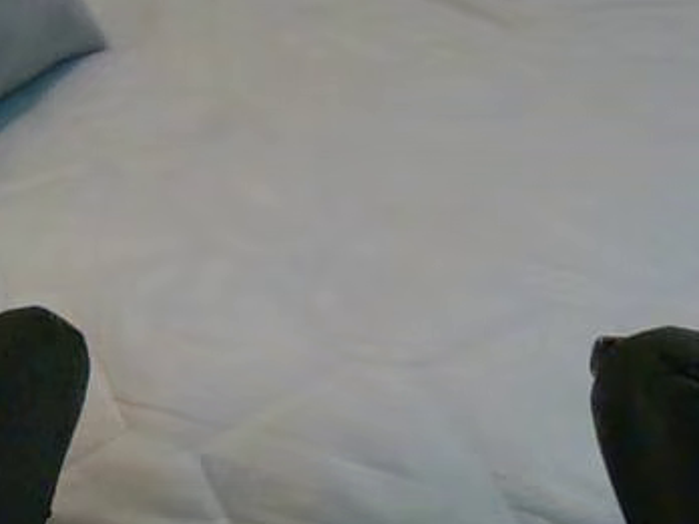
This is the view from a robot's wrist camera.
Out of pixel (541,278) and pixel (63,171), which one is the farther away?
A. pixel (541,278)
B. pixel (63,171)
B
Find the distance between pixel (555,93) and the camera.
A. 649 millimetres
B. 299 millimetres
A
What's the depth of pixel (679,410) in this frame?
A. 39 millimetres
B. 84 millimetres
B
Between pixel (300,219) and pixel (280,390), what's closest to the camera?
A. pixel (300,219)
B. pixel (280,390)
B
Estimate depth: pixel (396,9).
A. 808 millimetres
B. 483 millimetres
A
